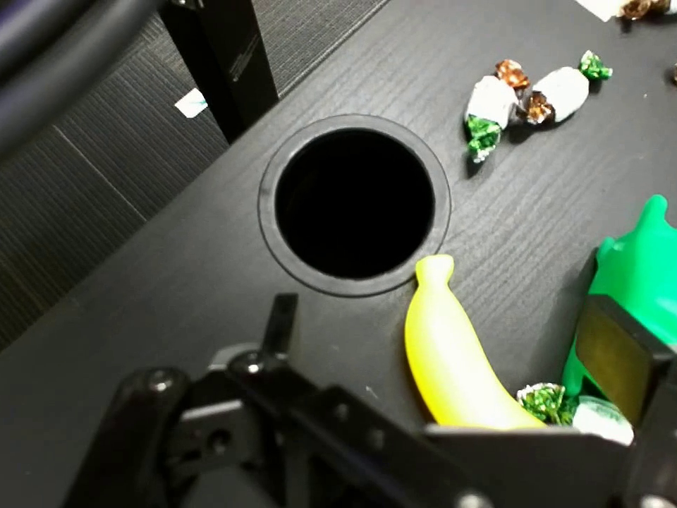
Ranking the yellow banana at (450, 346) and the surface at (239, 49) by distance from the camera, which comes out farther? From the camera's viewpoint, the farther of the yellow banana at (450, 346) and the surface at (239, 49) is the surface at (239, 49).
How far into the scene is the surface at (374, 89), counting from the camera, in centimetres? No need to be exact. The surface at (374, 89) lies at roughly 26 centimetres from the camera.
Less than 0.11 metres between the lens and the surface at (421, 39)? no
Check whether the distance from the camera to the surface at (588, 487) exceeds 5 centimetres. yes
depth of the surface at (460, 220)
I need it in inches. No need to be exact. In camera coordinates, the surface at (460, 220) has a depth of 9 inches.
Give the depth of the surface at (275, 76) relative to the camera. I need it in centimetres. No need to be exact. Looking through the camera, the surface at (275, 76) is about 110 centimetres away.
